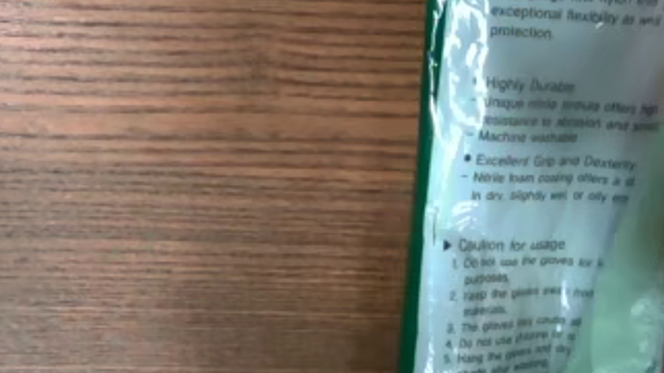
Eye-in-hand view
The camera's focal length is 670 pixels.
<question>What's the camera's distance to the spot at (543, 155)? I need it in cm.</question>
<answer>13.5cm</answer>
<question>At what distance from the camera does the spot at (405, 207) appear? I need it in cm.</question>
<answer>15.0cm</answer>
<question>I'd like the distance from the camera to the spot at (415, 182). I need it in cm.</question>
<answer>14.9cm</answer>
